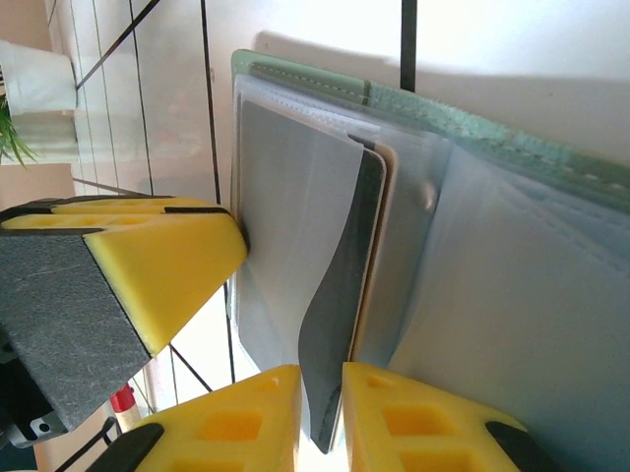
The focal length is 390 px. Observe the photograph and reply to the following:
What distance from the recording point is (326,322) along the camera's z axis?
104 millimetres

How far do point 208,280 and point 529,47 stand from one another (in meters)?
0.092

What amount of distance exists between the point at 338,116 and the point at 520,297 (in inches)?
2.18

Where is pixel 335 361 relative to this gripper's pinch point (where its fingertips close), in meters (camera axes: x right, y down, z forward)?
(0.003, -0.002, 0.011)

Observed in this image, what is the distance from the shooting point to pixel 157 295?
0.100m

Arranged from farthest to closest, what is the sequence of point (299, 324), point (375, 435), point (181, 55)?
1. point (181, 55)
2. point (299, 324)
3. point (375, 435)

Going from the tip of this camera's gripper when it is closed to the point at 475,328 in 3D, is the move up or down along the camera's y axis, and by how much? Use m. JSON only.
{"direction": "up", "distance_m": 0.018}

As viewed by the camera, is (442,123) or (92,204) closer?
(442,123)

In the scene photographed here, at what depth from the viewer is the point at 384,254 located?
0.281ft

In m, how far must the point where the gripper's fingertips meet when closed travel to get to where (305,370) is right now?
0.024

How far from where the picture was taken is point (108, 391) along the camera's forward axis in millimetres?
102

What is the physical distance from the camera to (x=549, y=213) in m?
0.062

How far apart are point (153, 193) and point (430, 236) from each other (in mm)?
205

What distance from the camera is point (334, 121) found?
92mm

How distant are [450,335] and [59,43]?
56.1 centimetres

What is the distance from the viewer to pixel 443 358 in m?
0.079

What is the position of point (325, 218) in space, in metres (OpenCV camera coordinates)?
(0.003, -0.005, 0.098)

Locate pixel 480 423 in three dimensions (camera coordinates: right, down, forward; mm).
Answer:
(27, 30, 62)

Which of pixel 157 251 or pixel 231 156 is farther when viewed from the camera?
pixel 231 156

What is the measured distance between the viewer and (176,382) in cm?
26.7

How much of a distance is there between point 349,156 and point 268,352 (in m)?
0.078

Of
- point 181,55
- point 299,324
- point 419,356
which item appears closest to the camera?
point 419,356

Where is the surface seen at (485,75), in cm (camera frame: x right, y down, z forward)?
(2.9, -2.8, 6.6)

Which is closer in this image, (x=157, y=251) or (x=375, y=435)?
(x=375, y=435)

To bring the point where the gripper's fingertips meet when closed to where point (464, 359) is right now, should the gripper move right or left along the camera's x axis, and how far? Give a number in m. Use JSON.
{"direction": "right", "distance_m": 0.027}

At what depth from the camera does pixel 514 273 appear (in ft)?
0.222
